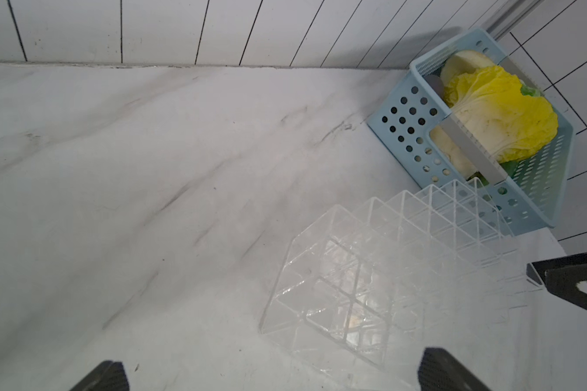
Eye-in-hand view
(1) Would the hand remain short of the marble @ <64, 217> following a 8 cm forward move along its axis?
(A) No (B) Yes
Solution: B
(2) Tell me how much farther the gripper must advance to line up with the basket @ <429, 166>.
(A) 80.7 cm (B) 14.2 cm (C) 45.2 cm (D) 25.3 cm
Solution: D
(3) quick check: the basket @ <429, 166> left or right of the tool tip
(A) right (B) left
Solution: A
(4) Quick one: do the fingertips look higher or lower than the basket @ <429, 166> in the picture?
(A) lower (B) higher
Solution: A
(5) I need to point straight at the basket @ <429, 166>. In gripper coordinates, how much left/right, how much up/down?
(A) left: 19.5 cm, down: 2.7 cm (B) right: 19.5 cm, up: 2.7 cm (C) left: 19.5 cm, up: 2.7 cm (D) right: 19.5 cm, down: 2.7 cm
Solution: D
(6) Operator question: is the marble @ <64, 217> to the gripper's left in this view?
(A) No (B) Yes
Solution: B
